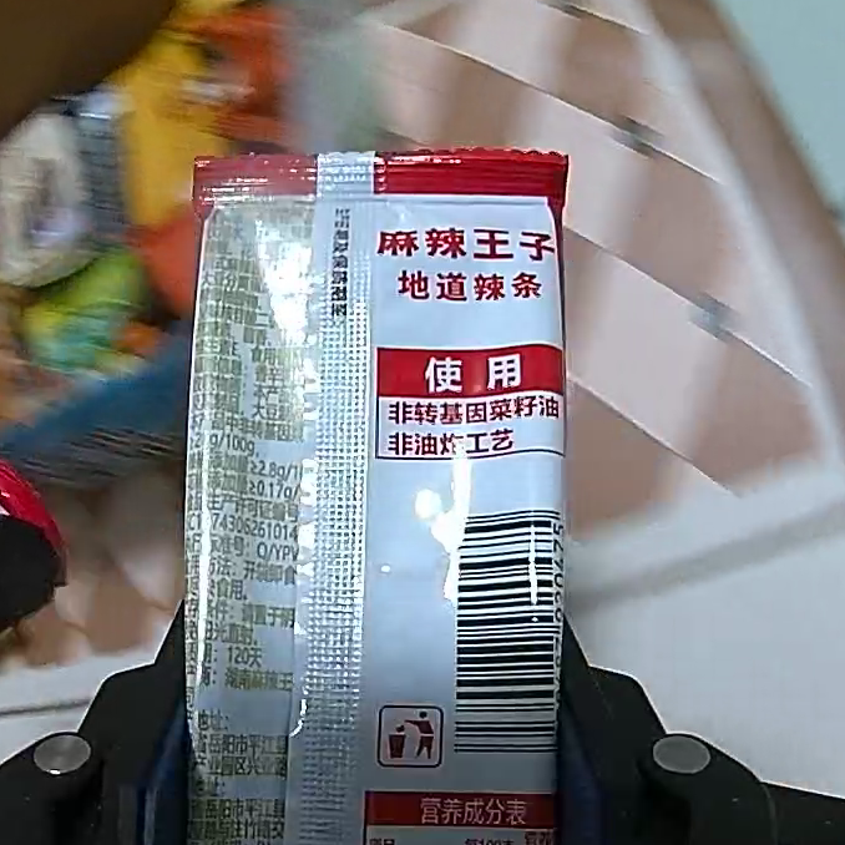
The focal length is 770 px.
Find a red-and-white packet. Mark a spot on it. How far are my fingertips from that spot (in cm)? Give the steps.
Where the fingertips would meet: at (373, 620), depth: about 12.9 cm
Red-and-white packet: at (377, 409), depth: about 10.2 cm
Forward = object depth - fingertip depth = 10.2 - 12.9 = -2.7 cm
Right of the fingertips: about 0.0 cm
Down from the fingertips: about -3.6 cm
Total distance = sqrt(forward^2 + right^2 + down^2) = sqrt((-2.7)^2 + 0.0^2 + (-3.6)^2) = 4.5 cm
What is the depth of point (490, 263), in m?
0.108
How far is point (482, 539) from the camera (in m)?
0.094
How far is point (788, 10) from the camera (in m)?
0.262
